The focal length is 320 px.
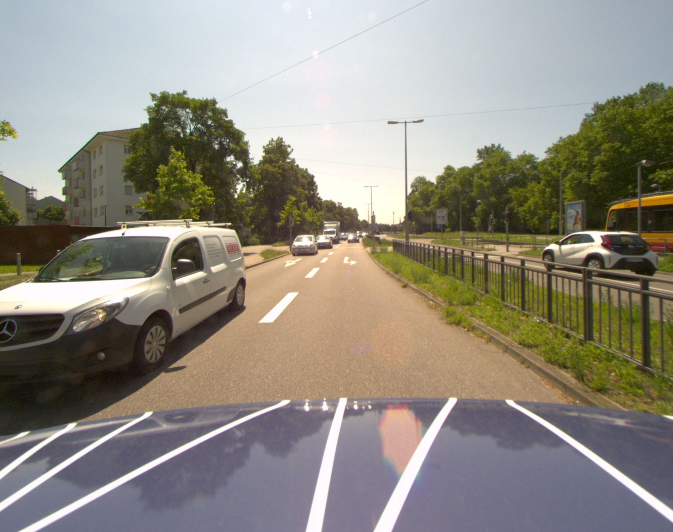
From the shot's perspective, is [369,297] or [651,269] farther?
[651,269]

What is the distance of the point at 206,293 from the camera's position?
209 inches

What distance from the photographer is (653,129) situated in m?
44.5

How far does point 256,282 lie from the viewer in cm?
1182

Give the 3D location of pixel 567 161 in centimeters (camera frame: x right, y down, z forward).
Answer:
(4494, -2046, 6066)

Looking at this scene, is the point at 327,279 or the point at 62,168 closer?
the point at 327,279

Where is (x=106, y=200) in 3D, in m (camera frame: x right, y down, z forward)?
(-29.26, -8.35, 41.24)

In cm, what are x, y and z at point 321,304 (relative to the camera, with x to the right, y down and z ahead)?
(-35, 88, 775)

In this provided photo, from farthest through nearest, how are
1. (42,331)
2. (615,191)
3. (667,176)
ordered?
(615,191) > (667,176) > (42,331)

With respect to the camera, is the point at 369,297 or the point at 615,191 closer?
the point at 369,297

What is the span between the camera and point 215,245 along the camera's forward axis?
19.9 feet

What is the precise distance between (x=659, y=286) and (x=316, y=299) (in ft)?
32.9

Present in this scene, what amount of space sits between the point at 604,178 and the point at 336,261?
55.8m

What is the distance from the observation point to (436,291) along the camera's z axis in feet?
26.6

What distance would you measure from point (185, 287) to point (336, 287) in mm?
5707

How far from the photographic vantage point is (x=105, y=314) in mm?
3457

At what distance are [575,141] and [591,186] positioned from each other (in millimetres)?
9914

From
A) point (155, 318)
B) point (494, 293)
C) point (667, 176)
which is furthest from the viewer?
point (667, 176)

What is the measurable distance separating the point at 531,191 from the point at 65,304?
82.6 m

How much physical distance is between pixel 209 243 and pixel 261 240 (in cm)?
3635

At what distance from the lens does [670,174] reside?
43580 millimetres

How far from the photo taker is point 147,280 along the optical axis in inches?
178

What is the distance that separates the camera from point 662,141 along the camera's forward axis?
45009mm
